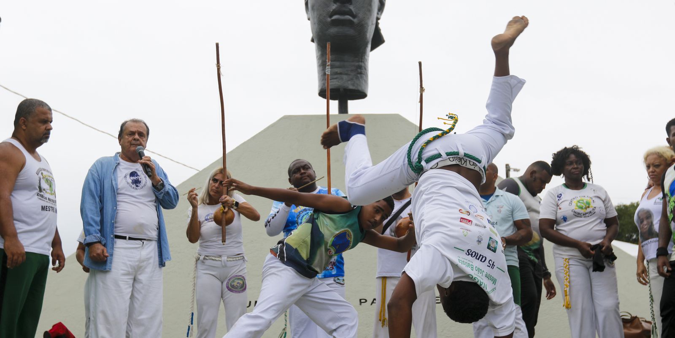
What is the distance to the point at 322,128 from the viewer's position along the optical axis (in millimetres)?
7121

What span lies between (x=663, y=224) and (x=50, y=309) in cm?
522

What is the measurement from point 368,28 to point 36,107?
4535mm

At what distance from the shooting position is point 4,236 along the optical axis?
3.60 m

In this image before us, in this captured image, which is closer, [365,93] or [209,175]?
[209,175]

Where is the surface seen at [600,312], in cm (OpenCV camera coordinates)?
(190, 103, 460)

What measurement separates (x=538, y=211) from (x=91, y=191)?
3.59 m

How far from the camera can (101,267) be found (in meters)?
3.93

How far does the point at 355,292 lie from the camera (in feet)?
19.5

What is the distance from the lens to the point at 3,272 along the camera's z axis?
3615 mm

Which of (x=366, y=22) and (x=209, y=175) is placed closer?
(x=209, y=175)

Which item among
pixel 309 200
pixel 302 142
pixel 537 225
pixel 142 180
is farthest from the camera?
pixel 302 142

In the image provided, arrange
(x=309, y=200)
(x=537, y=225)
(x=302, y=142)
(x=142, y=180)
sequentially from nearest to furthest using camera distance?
1. (x=309, y=200)
2. (x=142, y=180)
3. (x=537, y=225)
4. (x=302, y=142)

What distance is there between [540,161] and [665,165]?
3.29 ft

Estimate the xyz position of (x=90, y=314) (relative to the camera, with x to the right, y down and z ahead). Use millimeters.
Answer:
(-1551, 908, 4000)

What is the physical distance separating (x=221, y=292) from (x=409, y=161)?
225cm

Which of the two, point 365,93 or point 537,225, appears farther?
point 365,93

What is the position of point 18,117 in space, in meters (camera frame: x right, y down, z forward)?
(-1.98, -0.32, 3.96)

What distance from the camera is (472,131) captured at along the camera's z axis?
3.05 metres

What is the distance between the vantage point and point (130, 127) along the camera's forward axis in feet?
14.2

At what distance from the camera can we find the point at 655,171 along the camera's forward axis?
4.75 metres

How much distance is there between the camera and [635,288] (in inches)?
241

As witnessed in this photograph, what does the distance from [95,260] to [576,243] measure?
3325 millimetres
